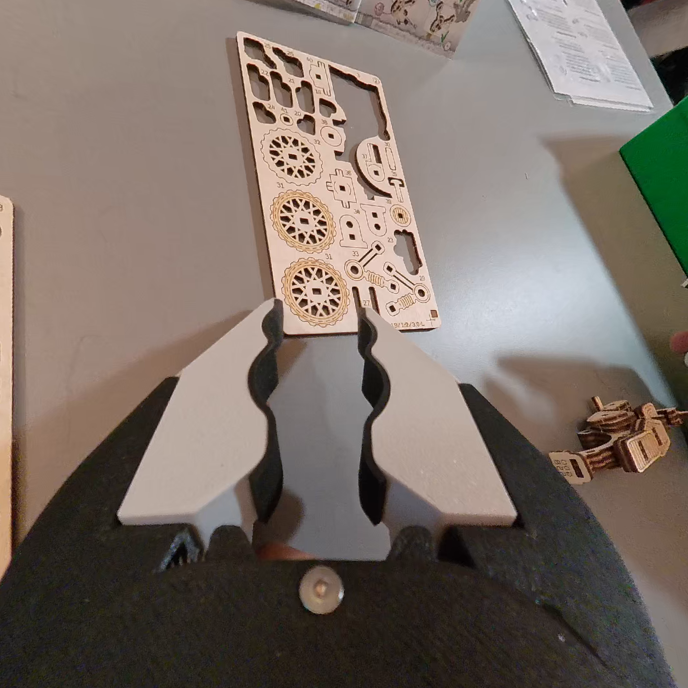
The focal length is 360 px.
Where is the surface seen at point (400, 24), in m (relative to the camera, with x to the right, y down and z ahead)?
(0.038, -0.220, 0.252)

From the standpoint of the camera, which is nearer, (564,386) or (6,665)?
(6,665)

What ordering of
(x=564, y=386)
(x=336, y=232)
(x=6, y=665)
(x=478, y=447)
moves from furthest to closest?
(x=564, y=386) → (x=336, y=232) → (x=478, y=447) → (x=6, y=665)

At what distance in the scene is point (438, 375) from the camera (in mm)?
98

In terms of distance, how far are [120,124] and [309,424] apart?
0.147 meters

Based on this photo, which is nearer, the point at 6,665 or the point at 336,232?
the point at 6,665

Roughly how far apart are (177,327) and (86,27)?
140mm

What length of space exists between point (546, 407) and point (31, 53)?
0.981 feet

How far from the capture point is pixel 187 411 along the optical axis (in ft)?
0.272

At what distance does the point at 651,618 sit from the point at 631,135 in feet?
1.474

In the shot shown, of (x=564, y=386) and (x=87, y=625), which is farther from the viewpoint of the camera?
(x=564, y=386)

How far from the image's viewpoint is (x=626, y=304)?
30.0 centimetres

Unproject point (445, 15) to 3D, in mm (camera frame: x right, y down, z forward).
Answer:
(70, -230, 258)

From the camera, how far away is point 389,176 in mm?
211

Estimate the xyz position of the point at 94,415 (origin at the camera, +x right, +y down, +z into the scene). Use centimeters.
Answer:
(-8.2, 2.4, 11.5)

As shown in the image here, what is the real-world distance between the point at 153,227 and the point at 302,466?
112 millimetres

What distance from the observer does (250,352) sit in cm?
10.3

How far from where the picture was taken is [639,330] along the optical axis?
0.297m

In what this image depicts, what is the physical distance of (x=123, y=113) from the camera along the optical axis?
0.486 ft

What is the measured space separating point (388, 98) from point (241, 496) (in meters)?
0.254

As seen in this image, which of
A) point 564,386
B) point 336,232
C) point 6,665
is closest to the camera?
point 6,665

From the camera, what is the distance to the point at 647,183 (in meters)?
0.370

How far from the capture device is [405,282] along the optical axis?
19.4 cm
